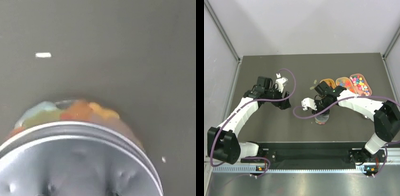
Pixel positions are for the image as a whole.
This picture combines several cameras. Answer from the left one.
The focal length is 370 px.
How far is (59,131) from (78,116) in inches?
0.71

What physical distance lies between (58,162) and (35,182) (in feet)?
0.040

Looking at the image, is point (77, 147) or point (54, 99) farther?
point (54, 99)

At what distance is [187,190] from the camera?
0.219 metres

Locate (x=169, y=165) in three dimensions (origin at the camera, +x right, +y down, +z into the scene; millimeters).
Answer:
(41, 39, 215)

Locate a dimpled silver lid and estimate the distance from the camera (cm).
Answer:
(68, 158), 14.0 cm

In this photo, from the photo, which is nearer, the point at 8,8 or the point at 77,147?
the point at 77,147

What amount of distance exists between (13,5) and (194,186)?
143mm

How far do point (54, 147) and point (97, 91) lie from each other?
2.73 inches

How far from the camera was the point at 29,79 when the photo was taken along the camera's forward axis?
0.200 metres

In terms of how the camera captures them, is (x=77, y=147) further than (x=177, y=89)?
No

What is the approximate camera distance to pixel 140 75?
202 millimetres

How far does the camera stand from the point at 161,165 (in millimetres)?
215

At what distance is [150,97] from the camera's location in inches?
8.07

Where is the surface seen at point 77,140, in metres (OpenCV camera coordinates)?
(-0.008, 0.016, 0.139)

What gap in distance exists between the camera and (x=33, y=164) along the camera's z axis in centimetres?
14.0

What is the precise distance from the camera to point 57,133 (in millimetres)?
141

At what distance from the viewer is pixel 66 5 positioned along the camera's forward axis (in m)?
0.192
